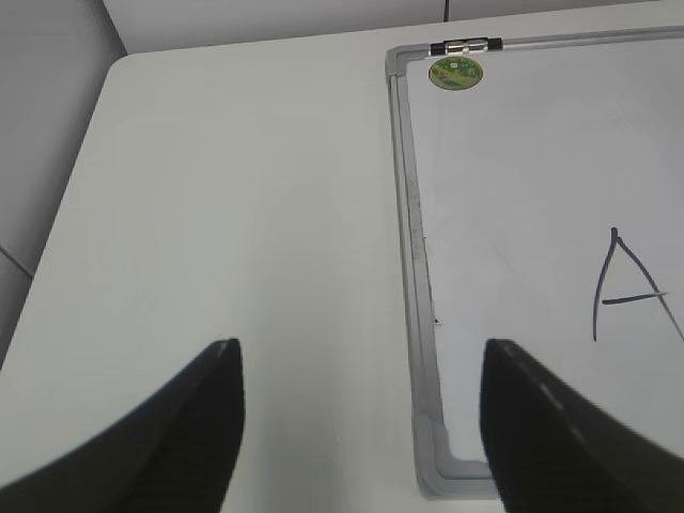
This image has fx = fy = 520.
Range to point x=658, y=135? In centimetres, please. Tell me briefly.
Depth: 48.3 cm.
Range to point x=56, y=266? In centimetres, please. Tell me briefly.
Depth: 46.5 cm.
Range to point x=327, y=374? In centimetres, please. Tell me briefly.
Depth: 38.3 cm.
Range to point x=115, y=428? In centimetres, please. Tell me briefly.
Depth: 8.2 cm.
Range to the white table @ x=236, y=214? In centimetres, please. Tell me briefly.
Depth: 48.1 cm.
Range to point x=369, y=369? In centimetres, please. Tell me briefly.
Depth: 38.3 cm.
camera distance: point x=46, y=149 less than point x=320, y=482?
no
